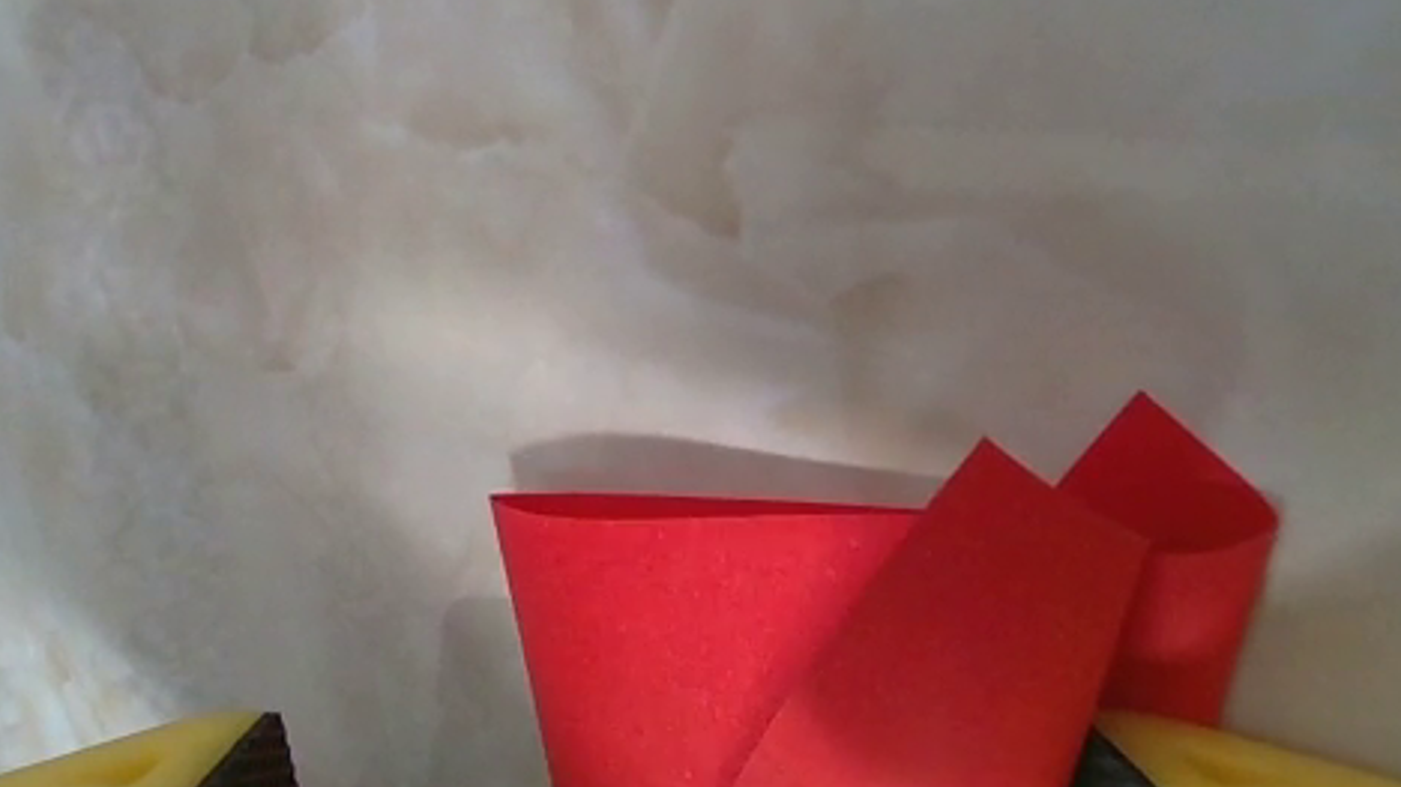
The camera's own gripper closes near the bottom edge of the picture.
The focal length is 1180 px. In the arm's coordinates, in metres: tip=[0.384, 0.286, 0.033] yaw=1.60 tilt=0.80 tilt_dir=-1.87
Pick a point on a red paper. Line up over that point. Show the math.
Red paper: at (818, 713)
Spot straight below the gripper: (725, 738)
Gap right in the picture ≈ 0.009 m
Gap up in the picture ≈ 0.006 m
Picture right, in the arm's axes = (cos(yaw), sin(yaw)) = (cos(1.60), sin(1.60)) = (-0.029, 1.000)
Picture up, in the arm's axes = (-sin(yaw), cos(yaw)) = (-1.000, -0.029)
Move = gap right * picture right + gap up * picture up = 0.009 * (-0.029, 1.000) + 0.006 * (-1.000, -0.029) = (-0.006, 0.009) m
Target = tip + move = (0.384, 0.286) + (-0.006, 0.009) = (0.378, 0.295) m
Length of the move = sqrt((-0.006)^2 + 0.009^2) = 0.011 m
Lined up already (within 0.02 m)? 0.011 < 0.02, so yes
